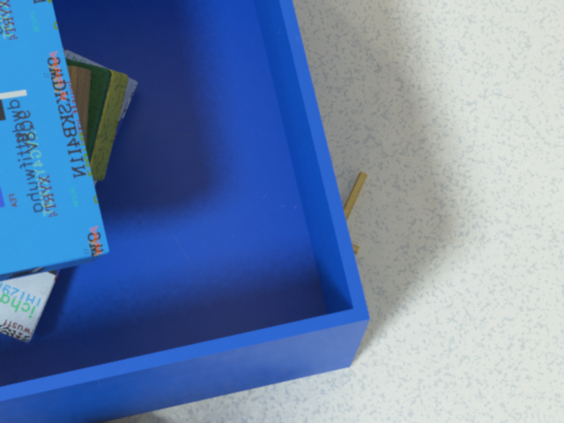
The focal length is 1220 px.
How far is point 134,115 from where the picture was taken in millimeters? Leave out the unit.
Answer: 755
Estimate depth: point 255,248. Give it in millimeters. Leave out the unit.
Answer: 733
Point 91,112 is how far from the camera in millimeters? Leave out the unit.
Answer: 652
